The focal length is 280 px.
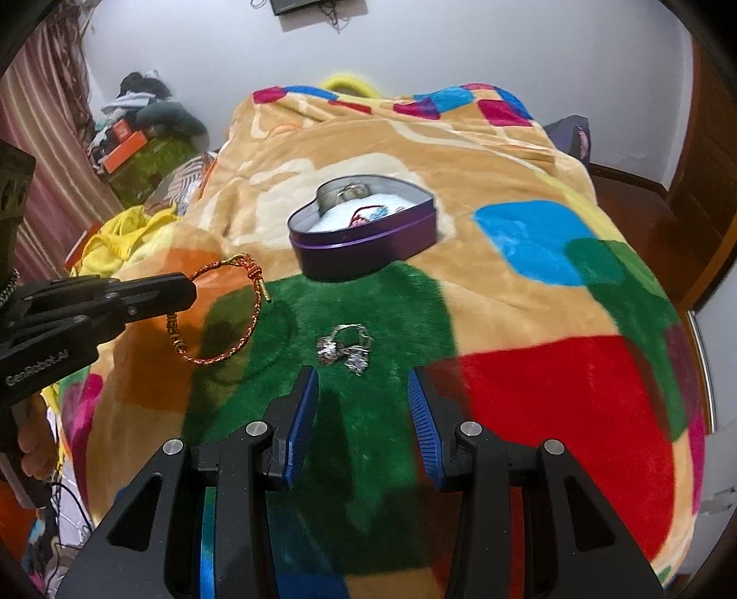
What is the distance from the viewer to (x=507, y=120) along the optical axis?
46.8cm

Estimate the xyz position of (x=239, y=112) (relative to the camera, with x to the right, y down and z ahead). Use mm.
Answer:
(-316, -510, 581)

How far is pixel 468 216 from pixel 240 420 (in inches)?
8.34

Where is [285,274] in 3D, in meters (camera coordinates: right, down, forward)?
(-0.054, -0.022, 0.203)

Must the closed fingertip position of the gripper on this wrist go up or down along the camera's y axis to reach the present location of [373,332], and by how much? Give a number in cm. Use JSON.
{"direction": "up", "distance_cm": 2.1}

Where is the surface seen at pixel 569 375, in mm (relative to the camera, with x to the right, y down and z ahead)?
(103, 35, 107)

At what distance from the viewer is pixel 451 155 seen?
271 millimetres

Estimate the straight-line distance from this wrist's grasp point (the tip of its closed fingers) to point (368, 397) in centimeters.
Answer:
0.8

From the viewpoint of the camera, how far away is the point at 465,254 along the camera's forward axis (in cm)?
17.9

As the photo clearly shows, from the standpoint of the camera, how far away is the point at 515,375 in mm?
118

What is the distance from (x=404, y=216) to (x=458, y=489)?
14.9 centimetres

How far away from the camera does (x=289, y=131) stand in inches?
19.82

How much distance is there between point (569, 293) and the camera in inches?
5.48

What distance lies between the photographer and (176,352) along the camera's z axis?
0.485 ft

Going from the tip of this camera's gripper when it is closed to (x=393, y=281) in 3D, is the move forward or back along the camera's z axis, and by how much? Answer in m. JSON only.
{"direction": "forward", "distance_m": 0.043}

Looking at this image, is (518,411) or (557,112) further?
(557,112)

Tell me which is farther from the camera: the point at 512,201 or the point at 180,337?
the point at 512,201

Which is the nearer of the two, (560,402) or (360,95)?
(560,402)

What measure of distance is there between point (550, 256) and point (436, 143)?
204 mm

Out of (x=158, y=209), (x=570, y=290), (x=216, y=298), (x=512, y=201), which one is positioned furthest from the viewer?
(x=158, y=209)

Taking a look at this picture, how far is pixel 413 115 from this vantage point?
1.885ft

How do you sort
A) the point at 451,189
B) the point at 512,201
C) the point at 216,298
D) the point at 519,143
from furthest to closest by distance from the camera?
the point at 519,143 → the point at 451,189 → the point at 512,201 → the point at 216,298

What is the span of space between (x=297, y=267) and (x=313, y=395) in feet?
0.397

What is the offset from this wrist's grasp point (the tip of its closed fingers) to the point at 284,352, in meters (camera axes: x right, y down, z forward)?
(-0.043, -0.009, 0.028)

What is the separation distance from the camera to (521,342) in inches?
4.92

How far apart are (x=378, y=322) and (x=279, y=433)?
93 millimetres

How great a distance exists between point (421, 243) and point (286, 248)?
0.105m
